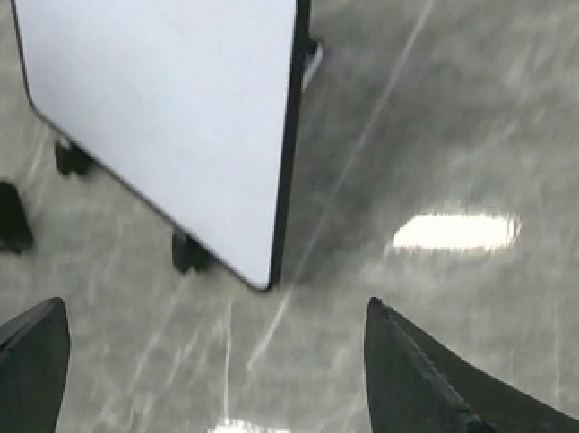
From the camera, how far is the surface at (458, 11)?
The camera sees the surface at (458, 11) at a depth of 43.5 cm.

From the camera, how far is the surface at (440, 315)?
The camera sees the surface at (440, 315) at a depth of 40.7 cm.

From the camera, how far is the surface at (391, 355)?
The camera sees the surface at (391, 355) at a depth of 12.0 cm.

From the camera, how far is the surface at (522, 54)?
The camera sees the surface at (522, 54) at a depth of 41.1 cm.

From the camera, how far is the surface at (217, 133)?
The camera sees the surface at (217, 133) at a depth of 40.0 cm.

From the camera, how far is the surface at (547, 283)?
The camera sees the surface at (547, 283) at a depth of 38.3 cm.

